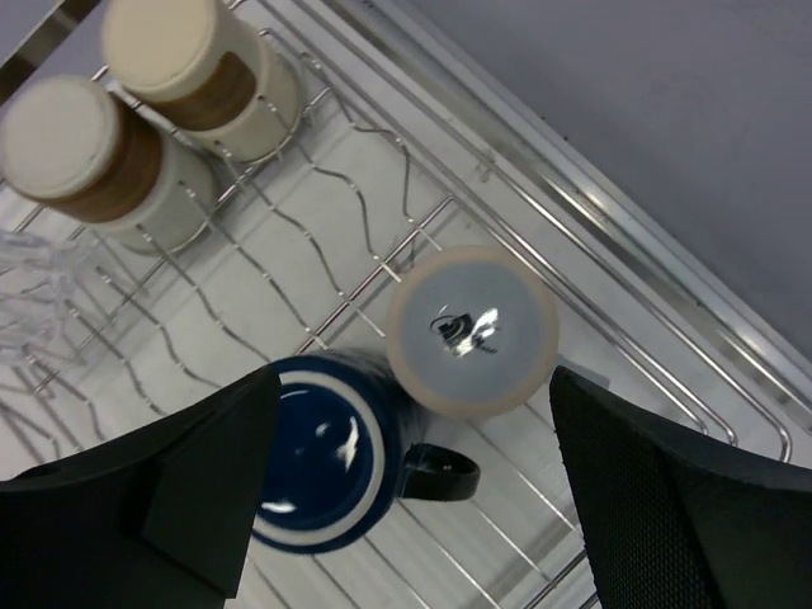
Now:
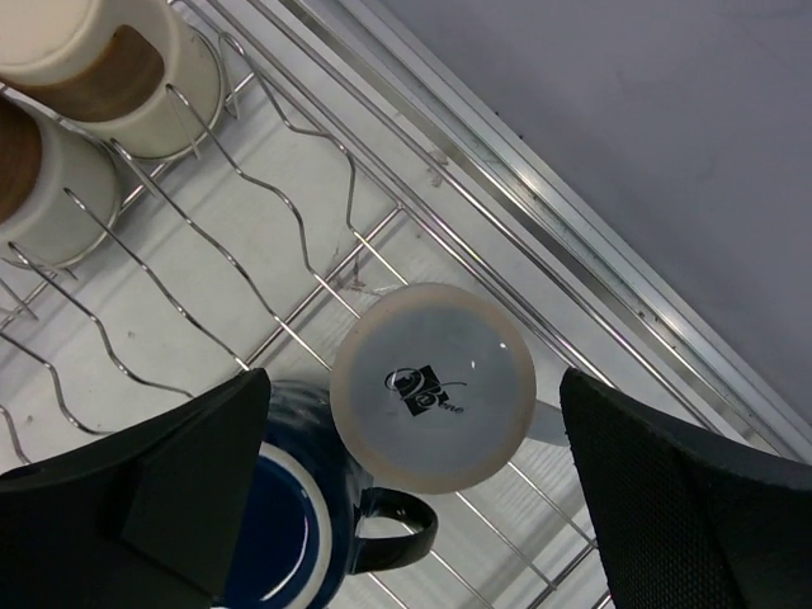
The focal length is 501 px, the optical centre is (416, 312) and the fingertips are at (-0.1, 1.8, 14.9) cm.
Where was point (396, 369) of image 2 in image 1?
[439, 317]
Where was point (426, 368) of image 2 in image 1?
[465, 316]
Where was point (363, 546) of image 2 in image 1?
[411, 474]
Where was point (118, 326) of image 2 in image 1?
[219, 296]
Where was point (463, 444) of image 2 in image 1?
[496, 380]
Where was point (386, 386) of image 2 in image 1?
[431, 330]
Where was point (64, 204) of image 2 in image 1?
[177, 196]
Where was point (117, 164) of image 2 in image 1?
[215, 169]
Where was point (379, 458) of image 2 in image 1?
[425, 389]
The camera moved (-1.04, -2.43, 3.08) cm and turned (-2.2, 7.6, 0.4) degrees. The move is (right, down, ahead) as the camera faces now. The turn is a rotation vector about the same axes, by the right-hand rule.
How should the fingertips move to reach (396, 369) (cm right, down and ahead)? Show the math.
In image 1: (439, 317)
Lens distortion: small
Corrected for the turn = (439, 317) rotated by (2.2, -7.6, -0.4) degrees = (372, 298)
Disparity in y = 298 - 369 = -71 px
Pixels from centre = 298 - 312 = -14 px
Depth = (focal length × move down - pixels from centre × move ahead) / disparity = (501 × (-2.43) - (-14) × 3.08) / (-71) = (-1217.43 - (-43.12)) / (-71) = -1174.31 / (-71) = 16.5 cm
Right of the camera = (x - centre x) × depth / focal length = (396 - 416) × 16.5 / 501 = -0.7 cm
Down from the camera = (y - centre y) × depth / focal length = (369 - 312) × 16.5 / 501 = 1.9 cm
Offset = (right, down, depth) - fingertips = (-0.7, 1.9, 16.5) - (-0.1, 1.8, 14.9) = (-0.6, 0.1, 1.6) cm
Is that point where the fingertips would close? maybe
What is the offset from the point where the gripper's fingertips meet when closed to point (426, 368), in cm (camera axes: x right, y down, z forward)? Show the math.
In image 1: (465, 316)
Lens distortion: small
Corrected for the turn = (465, 316) rotated by (2.2, -7.6, -0.4) degrees = (398, 297)
Disparity in y = 297 - 368 = -71 px
Pixels from centre = 297 - 312 = -15 px
Depth = (focal length × move down - pixels from centre × move ahead) / disparity = (501 × (-2.43) - (-15) × 3.08) / (-71) = (-1217.43 - (-46.2)) / (-71) = -1171.23 / (-71) = 16.5 cm
Right of the camera = (x - centre x) × depth / focal length = (426 - 416) × 16.5 / 501 = 0.3 cm
Down from the camera = (y - centre y) × depth / focal length = (368 - 312) × 16.5 / 501 = 1.8 cm
Offset = (right, down, depth) - fingertips = (0.3, 1.8, 16.5) - (-0.1, 1.8, 14.9) = (0.4, 0.0, 1.6) cm
Is that point where the fingertips would close? maybe
